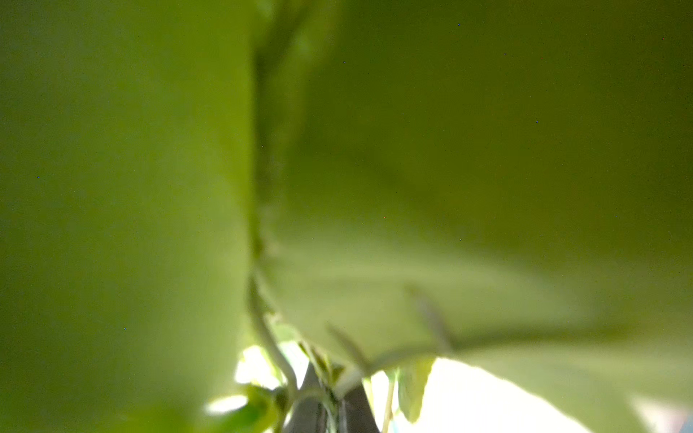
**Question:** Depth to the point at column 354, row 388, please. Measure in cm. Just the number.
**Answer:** 6.9

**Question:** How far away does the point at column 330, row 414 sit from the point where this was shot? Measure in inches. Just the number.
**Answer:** 2.4

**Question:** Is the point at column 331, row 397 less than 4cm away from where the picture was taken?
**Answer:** No

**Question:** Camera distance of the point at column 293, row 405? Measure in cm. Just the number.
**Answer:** 6.4

